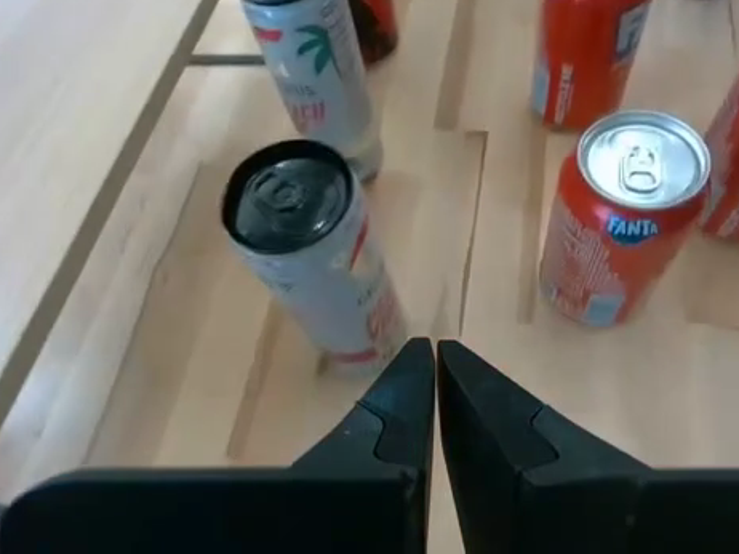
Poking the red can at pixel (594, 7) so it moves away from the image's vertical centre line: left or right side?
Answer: left
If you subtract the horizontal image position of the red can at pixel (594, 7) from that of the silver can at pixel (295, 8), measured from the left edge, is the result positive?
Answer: no
